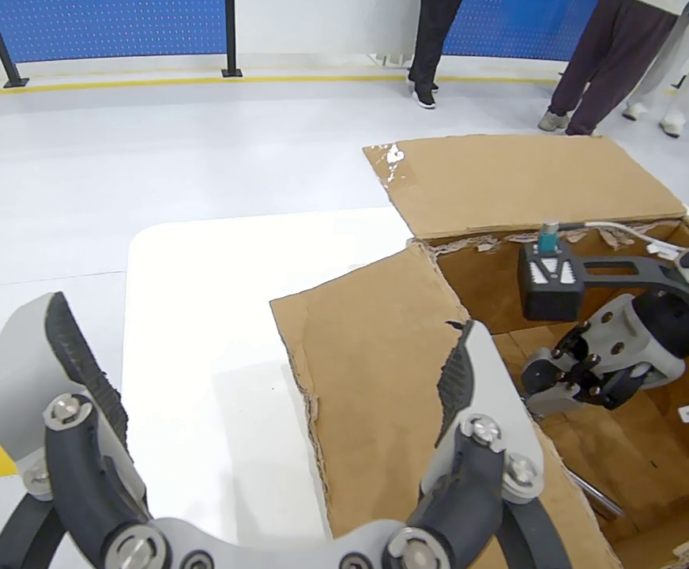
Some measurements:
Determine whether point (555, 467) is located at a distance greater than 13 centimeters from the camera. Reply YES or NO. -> YES
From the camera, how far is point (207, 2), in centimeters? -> The depth is 237.8 centimeters.
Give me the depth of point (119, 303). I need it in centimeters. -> Its depth is about 119.3 centimeters.
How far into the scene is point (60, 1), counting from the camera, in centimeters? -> Its depth is about 203.2 centimeters.
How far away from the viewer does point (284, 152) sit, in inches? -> The camera is 80.8 inches from point (284, 152).
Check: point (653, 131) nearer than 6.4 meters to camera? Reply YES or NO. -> YES
